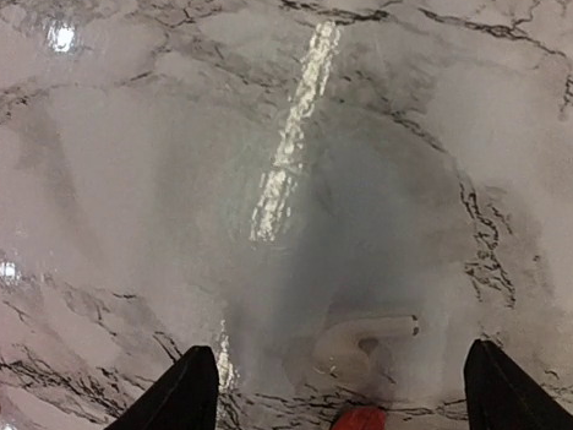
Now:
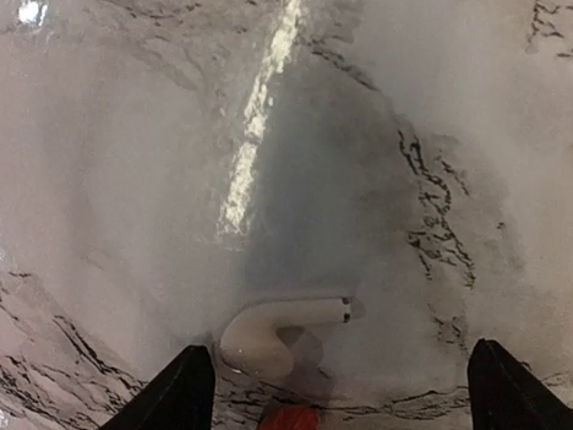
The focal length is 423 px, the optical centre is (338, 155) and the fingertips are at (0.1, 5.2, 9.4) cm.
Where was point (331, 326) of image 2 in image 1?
[401, 339]
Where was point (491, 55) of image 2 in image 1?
[532, 123]
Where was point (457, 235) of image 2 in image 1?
[502, 266]
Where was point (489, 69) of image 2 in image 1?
[530, 134]
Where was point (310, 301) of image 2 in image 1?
[387, 317]
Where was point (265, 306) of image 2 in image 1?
[350, 322]
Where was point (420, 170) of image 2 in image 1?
[475, 215]
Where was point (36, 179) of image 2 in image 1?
[148, 214]
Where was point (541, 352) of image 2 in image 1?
[567, 363]
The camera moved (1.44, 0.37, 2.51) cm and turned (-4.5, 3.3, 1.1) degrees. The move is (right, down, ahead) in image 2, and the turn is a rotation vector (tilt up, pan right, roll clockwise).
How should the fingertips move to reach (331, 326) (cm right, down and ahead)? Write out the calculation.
Match in image 1: (401, 339)
Lens distortion: too large to triangulate
Estimated depth: about 9.8 cm
Right of the camera: about -0.2 cm
Down from the camera: about 4.2 cm
Offset = (right, down, depth) - fingertips = (-0.2, 4.2, 9.8) - (0.1, 5.2, 9.4) = (-0.3, -1.0, 0.4) cm
Would closing now pinch that exact spot? maybe
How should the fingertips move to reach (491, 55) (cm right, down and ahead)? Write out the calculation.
Match in image 1: (532, 123)
Lens distortion: too large to triangulate
Estimated depth: about 9.3 cm
Right of the camera: about 3.6 cm
Down from the camera: about -2.4 cm
Offset = (right, down, depth) - fingertips = (3.6, -2.4, 9.3) - (0.1, 5.2, 9.4) = (3.5, -7.6, -0.1) cm
Would closing now pinch that exact spot? no
